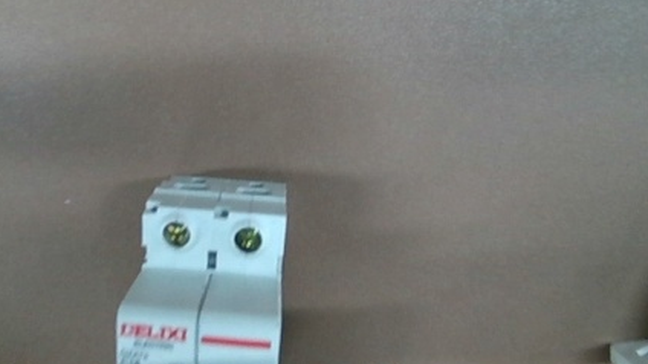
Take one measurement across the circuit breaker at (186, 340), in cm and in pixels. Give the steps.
Real size ≈ 3.6 cm
Endpoints: (115, 334), (281, 348)
Apparent size = √((281 − 115)² + (348 − 334)²) = 167 px
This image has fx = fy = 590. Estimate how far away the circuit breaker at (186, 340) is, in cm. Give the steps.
Depth = focal length × real size / apparent size = 590 × 3.6 / 167 = 12.7 cm
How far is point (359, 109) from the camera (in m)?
0.178
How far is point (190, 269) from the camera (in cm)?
14.7
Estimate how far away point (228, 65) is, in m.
0.179
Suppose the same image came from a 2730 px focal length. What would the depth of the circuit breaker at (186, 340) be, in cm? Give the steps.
Depth = focal length × real size / apparent size = 2730 × 3.6 / 167 = 58.9 cm
